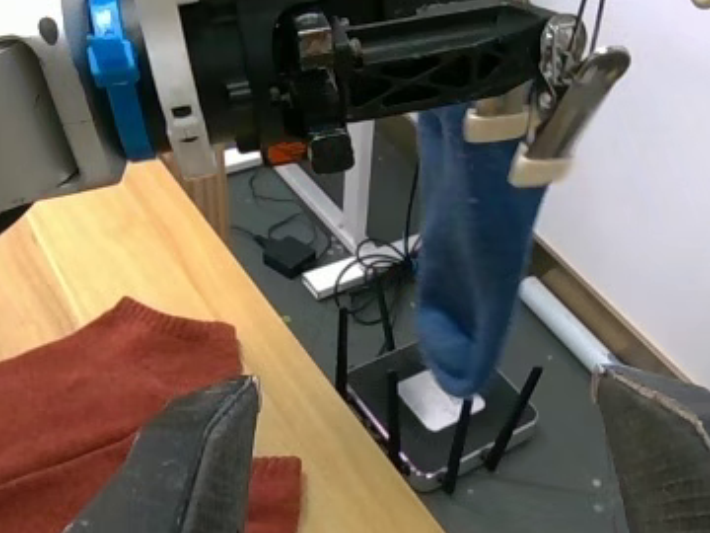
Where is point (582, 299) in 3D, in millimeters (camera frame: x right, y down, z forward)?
(418, 61, 1400)

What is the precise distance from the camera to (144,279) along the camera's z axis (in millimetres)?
475

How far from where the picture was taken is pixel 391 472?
1.229ft

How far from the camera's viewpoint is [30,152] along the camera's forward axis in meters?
0.214

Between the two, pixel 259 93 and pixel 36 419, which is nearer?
pixel 259 93

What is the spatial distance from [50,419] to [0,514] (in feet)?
0.191

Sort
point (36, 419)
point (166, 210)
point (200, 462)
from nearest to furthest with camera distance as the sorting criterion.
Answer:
point (200, 462), point (36, 419), point (166, 210)

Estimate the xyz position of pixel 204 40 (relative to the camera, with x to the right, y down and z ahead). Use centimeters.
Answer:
(-4.1, -6.2, 21.6)

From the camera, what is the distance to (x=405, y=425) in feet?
4.084

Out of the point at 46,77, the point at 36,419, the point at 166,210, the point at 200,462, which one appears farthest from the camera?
the point at 166,210

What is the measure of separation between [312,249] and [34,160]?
4.481 ft

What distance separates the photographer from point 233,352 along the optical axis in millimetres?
423

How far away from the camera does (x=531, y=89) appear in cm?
24.2

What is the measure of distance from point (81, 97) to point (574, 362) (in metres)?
1.314

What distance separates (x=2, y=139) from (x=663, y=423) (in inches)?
7.29

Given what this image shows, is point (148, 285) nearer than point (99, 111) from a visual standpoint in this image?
No

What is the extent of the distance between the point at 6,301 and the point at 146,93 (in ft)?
0.936

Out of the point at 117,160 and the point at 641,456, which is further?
the point at 117,160

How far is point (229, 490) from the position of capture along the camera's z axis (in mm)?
83

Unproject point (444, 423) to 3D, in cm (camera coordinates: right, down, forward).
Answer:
(14.9, 25.9, 125.1)

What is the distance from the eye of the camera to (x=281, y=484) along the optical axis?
14.09 inches

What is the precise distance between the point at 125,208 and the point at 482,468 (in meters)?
0.867

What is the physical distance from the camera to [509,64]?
0.756 feet
